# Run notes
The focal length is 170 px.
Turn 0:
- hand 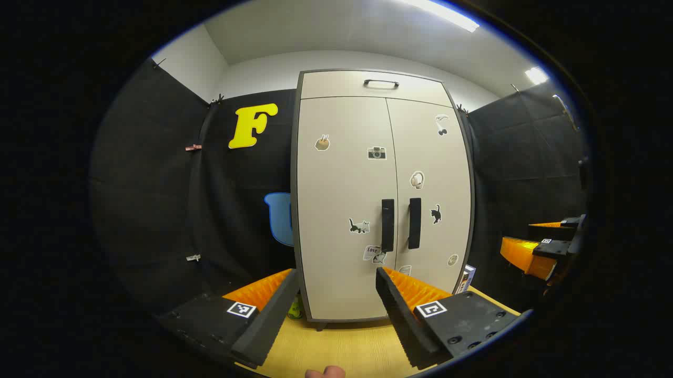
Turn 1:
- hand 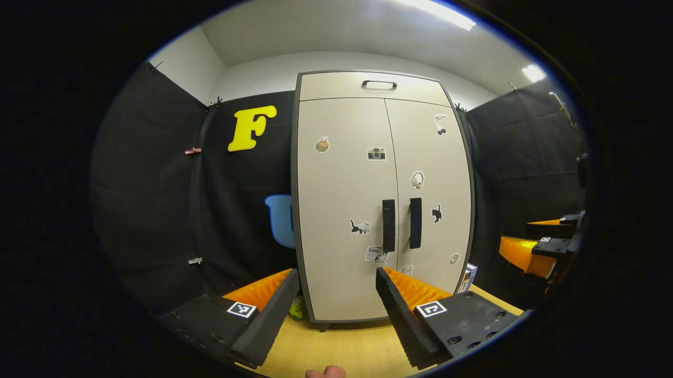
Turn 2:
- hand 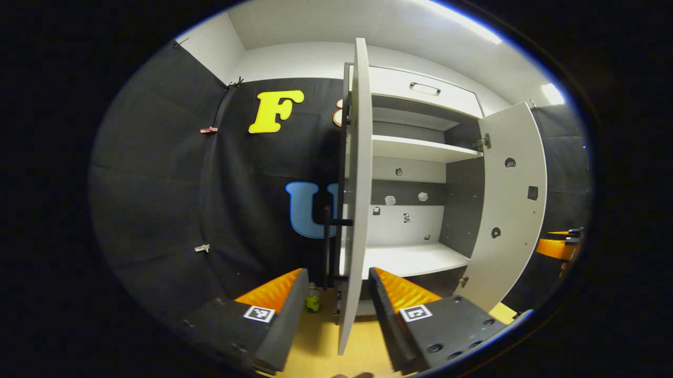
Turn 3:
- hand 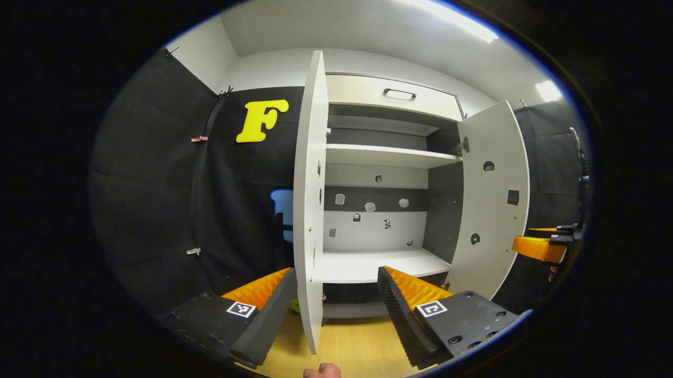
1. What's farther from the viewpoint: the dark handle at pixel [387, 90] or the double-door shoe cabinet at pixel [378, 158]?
the double-door shoe cabinet
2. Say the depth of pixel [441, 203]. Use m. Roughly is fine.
0.57 meters
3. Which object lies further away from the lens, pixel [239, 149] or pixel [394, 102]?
pixel [239, 149]
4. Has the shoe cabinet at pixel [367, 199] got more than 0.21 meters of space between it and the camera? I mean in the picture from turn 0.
yes
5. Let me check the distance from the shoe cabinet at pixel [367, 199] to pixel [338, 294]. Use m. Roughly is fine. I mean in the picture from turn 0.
0.33 meters
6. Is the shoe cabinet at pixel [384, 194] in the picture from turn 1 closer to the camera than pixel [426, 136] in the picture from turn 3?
yes
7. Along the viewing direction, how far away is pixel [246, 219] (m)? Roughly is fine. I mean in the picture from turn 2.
0.72 meters
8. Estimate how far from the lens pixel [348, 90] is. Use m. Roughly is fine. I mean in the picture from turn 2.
0.34 meters
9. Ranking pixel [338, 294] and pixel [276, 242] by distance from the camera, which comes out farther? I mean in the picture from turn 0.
pixel [276, 242]
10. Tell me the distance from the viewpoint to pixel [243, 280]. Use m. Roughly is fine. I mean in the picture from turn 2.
0.73 meters
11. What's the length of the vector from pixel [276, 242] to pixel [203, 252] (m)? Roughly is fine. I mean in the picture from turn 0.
0.50 meters
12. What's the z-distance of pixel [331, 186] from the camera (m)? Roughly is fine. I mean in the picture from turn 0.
0.42 meters
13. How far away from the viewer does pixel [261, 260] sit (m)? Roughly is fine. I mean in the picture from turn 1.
0.80 meters
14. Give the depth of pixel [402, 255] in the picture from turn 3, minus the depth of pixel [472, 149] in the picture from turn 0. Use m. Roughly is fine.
-0.18 meters
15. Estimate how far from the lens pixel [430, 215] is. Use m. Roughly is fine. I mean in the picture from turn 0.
0.40 meters
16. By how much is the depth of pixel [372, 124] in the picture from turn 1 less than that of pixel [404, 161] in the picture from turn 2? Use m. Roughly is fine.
0.21 meters
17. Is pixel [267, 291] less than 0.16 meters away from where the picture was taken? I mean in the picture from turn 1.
yes
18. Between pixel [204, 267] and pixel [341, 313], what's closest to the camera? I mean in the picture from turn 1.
pixel [341, 313]
